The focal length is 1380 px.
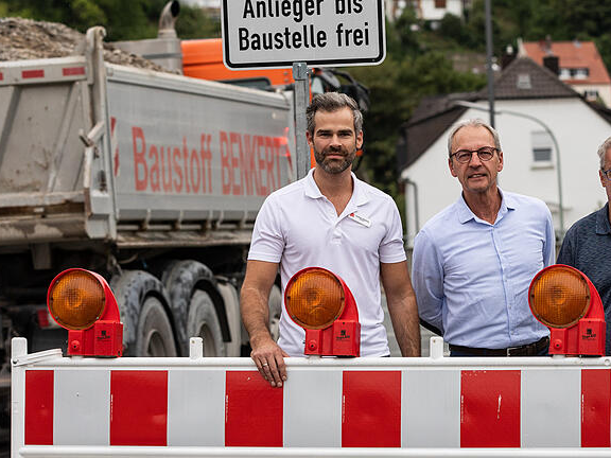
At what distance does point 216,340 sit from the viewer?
1202 cm

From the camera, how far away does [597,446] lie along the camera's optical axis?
155 inches

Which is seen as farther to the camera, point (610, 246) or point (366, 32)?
point (366, 32)

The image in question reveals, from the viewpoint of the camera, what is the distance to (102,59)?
9619mm

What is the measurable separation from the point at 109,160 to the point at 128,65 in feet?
7.64

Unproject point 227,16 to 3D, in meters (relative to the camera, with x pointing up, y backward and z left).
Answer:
(0.91, -5.94, 0.33)

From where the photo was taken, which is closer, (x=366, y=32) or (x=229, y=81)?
(x=366, y=32)

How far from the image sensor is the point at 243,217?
13.1 m

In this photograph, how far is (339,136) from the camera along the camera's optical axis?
15.5 feet

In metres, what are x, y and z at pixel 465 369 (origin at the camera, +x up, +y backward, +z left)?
(-0.40, -3.97, -0.46)

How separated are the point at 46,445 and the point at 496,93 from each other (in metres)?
69.9

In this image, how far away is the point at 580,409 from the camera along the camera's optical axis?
3.94m

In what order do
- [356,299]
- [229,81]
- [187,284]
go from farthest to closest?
[229,81]
[187,284]
[356,299]

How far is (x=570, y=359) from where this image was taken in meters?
3.91

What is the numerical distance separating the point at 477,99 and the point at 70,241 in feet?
197

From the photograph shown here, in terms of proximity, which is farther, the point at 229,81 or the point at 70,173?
the point at 229,81

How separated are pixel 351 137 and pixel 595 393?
1.31 meters

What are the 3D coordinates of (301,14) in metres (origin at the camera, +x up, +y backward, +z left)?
(0.91, -5.85, 0.02)

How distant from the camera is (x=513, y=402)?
3.98 m

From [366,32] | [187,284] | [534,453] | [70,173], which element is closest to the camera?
[534,453]

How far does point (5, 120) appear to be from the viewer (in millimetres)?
9636

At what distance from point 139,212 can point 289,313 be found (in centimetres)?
659

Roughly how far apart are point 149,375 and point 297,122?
209 centimetres
